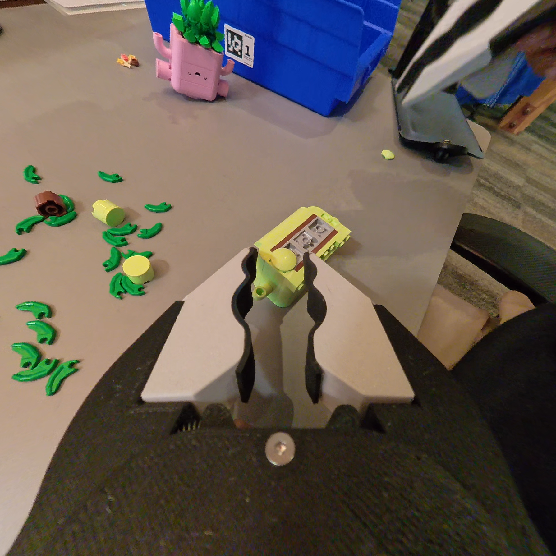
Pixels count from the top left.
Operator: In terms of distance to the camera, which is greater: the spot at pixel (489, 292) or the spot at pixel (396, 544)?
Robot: the spot at pixel (489, 292)
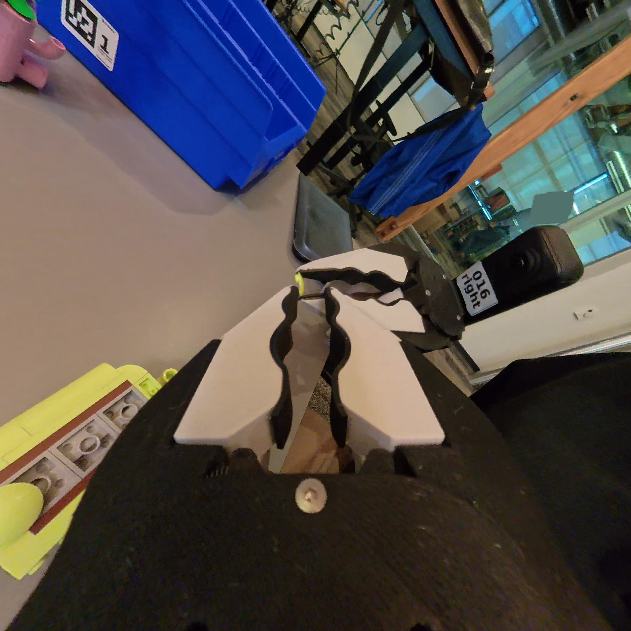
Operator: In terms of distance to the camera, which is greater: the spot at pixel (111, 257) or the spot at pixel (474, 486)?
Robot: the spot at pixel (111, 257)
